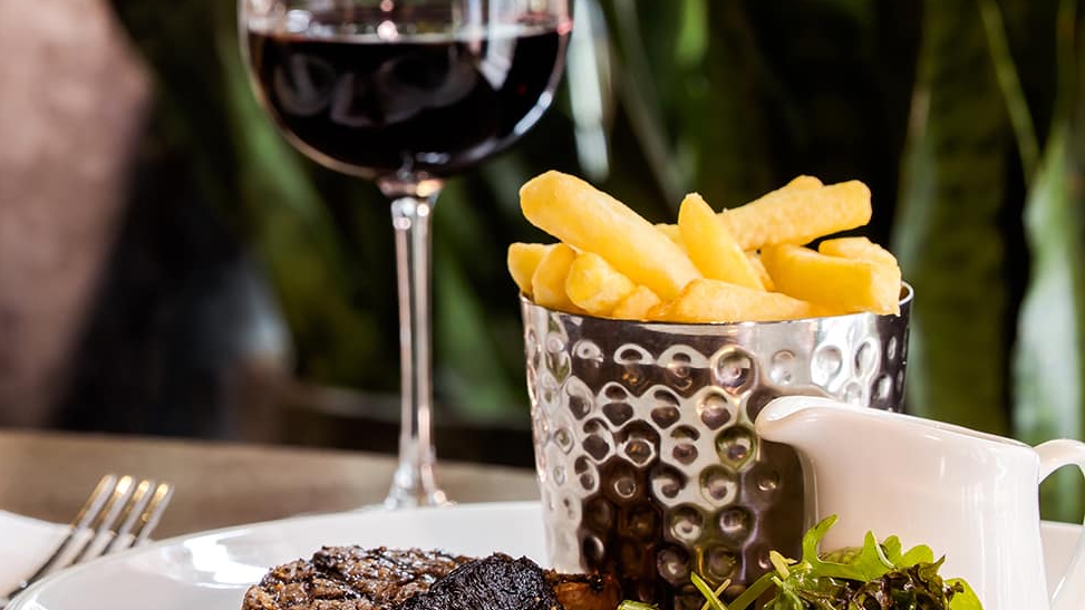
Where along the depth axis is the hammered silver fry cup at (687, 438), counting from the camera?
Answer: 32 inches.
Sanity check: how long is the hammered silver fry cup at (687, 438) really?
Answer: 3 inches.
